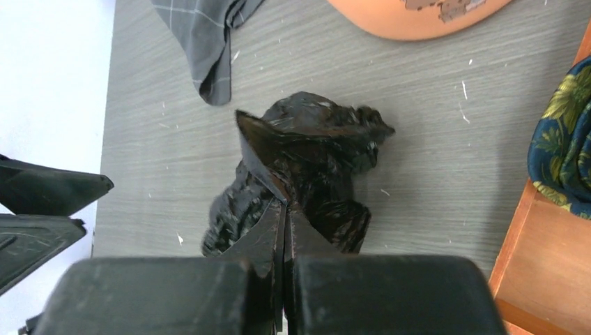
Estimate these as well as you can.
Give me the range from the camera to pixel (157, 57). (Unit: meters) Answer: 0.577
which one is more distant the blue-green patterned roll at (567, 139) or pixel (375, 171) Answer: pixel (375, 171)
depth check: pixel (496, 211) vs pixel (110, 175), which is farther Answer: pixel (110, 175)
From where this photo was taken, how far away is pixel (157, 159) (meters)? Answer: 0.543
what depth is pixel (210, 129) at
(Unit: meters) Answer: 0.462
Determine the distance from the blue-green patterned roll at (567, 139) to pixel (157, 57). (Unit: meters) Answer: 0.615
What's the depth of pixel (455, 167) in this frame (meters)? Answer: 0.261
